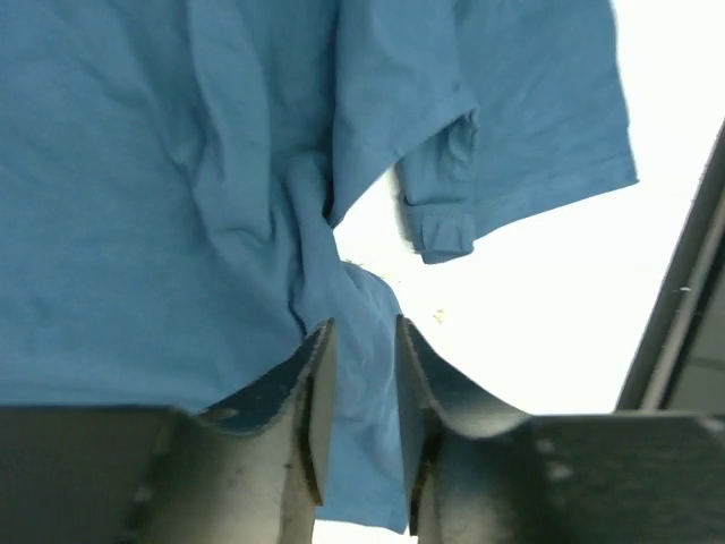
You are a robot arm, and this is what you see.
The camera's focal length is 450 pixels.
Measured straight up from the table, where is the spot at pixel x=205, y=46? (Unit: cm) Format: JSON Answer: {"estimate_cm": 2.9}
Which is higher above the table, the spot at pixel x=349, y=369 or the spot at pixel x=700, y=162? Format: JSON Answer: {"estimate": "spot at pixel x=349, y=369"}
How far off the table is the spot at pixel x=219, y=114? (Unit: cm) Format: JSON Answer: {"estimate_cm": 4.1}
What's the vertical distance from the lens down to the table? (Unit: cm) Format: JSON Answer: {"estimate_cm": 25.3}
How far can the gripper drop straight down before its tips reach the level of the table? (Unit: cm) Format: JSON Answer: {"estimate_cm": 11.5}
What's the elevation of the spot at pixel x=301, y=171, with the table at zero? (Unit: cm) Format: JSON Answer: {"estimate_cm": 2.1}
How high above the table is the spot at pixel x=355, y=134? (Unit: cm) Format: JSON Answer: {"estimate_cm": 4.6}
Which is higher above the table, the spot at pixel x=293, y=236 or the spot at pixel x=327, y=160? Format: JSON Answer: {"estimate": "spot at pixel x=293, y=236"}
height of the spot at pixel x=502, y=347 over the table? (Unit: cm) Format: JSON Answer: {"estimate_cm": 0.0}
